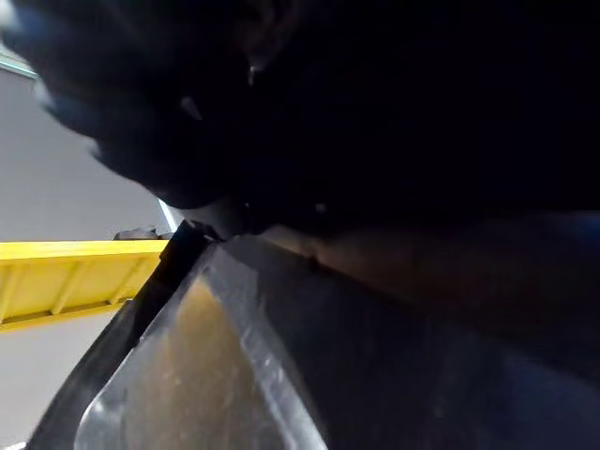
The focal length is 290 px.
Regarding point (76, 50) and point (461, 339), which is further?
point (461, 339)

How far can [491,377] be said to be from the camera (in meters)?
0.105

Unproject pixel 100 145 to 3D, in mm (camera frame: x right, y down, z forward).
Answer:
(-61, -30, 96)

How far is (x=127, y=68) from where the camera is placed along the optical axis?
7.3 centimetres

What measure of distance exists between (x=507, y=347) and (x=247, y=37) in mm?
116

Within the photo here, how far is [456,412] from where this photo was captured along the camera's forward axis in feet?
0.408

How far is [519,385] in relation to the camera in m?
0.084

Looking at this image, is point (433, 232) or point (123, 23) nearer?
point (123, 23)

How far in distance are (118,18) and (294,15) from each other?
0.066 meters

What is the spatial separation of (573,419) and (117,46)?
18.3 centimetres

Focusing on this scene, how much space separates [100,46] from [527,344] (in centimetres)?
13.8

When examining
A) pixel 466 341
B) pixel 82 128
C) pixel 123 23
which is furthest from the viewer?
pixel 466 341

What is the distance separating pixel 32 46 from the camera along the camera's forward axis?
72 mm

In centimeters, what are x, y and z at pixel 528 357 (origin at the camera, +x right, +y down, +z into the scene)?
(6.5, 3.2, 7.9)

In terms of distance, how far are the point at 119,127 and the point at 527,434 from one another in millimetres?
181

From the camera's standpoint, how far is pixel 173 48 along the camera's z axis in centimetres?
7.0

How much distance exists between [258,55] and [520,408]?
0.140 meters

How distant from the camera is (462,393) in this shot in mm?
123

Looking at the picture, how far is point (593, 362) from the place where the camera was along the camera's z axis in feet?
0.233

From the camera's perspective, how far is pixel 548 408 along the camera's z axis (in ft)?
0.279

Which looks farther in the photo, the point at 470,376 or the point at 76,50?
the point at 470,376

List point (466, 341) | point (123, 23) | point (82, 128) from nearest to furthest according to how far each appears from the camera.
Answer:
point (123, 23) < point (82, 128) < point (466, 341)

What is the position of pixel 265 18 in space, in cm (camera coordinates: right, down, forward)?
(-0.6, -6.6, 8.9)
